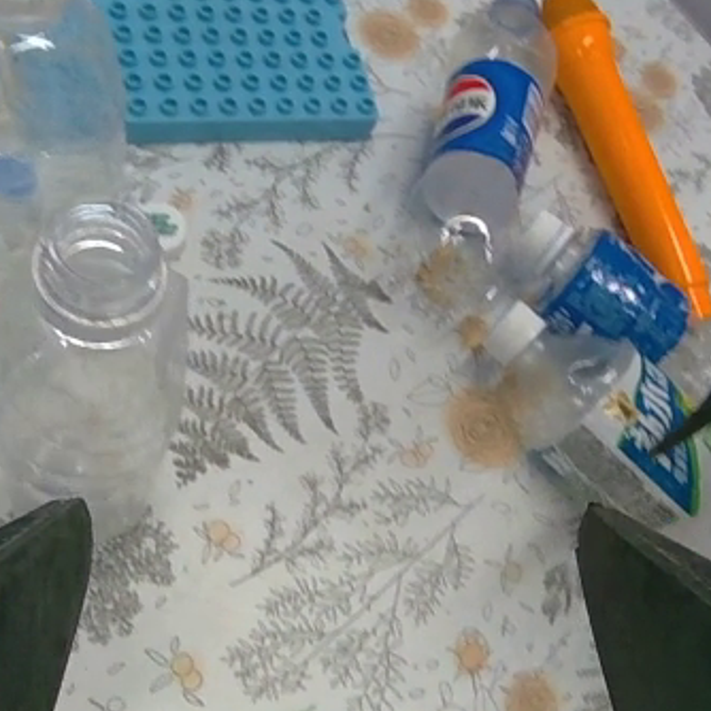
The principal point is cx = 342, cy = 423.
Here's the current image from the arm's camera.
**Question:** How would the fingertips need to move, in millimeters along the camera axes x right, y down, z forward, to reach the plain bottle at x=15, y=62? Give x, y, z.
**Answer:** -94, -123, 92

